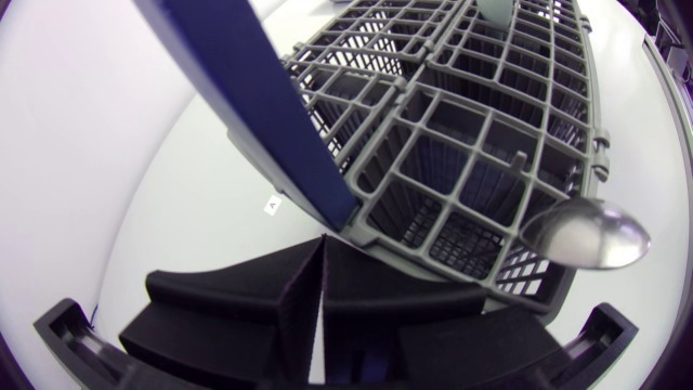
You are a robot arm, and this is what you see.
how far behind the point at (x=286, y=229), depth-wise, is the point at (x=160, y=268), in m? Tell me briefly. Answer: Around 0.044 m deeper.
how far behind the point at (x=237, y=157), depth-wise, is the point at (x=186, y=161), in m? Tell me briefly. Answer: Around 0.050 m deeper.
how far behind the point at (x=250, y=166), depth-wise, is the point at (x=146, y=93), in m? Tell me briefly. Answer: Around 0.095 m deeper.
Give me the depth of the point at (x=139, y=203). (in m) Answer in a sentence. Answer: It's 0.364 m away.
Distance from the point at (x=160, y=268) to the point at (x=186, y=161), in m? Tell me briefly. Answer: Roughly 0.171 m in a straight line.
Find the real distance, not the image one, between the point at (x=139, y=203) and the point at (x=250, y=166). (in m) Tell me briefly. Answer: 0.305 m or so.
